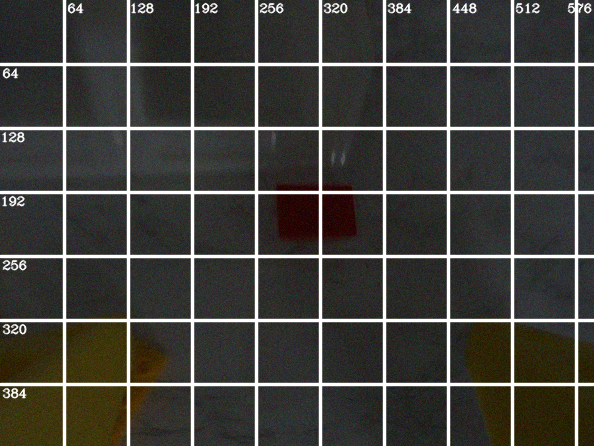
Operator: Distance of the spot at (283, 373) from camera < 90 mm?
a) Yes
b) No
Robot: b
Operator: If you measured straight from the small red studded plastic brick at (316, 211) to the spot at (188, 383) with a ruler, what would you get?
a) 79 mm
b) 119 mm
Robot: b
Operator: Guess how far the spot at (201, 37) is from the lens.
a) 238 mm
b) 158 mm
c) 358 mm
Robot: a
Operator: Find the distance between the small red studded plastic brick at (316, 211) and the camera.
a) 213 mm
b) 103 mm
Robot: a
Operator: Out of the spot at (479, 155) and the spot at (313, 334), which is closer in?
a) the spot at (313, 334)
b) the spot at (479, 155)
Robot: a
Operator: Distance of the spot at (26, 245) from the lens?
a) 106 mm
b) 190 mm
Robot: b
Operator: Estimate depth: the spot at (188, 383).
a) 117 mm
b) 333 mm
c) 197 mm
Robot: c
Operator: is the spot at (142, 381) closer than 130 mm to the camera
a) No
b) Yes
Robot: a
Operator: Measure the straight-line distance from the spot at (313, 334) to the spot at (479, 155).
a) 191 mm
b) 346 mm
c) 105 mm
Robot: a
